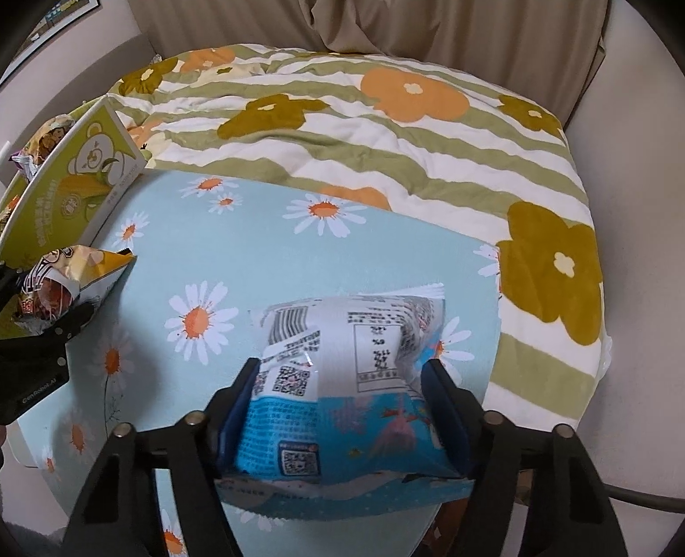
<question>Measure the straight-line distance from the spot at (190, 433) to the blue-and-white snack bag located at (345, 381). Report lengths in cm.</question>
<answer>Roughly 5.3cm in a straight line.</answer>
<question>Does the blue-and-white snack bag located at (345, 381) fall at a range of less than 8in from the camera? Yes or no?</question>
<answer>yes</answer>
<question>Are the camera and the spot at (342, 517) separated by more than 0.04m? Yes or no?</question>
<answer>yes</answer>
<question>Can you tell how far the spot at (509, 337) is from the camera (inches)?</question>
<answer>It's 12.5in away.</answer>
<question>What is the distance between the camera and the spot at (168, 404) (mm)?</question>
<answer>Around 137mm.</answer>
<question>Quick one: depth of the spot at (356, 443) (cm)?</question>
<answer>Around 6.9cm.</answer>
